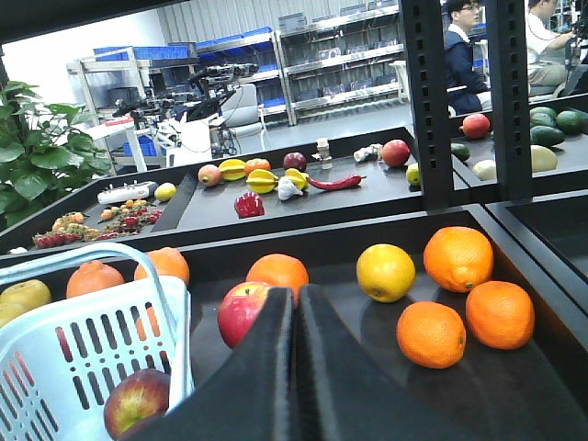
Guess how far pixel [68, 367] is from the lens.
50.8 cm.

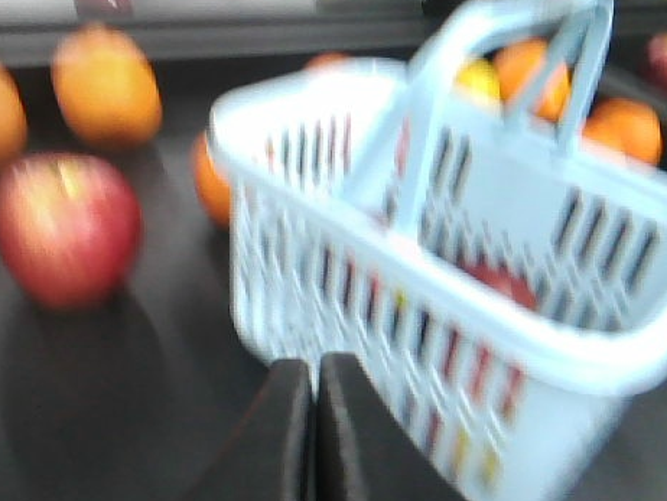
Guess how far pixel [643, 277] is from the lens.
43.6 cm.

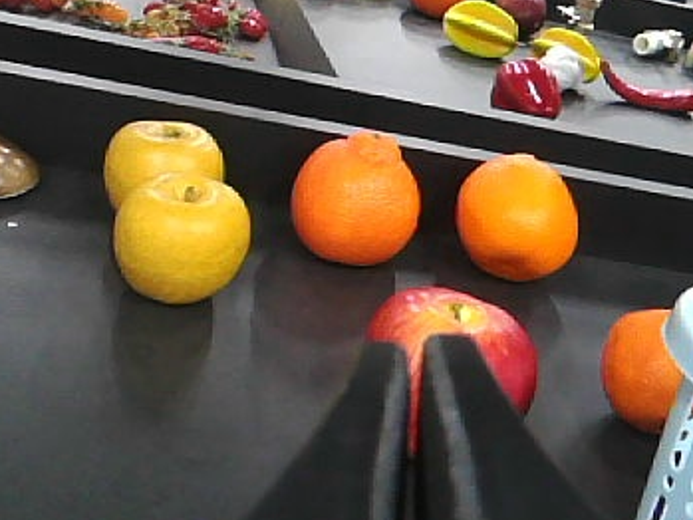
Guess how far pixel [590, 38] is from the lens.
147.5 cm.

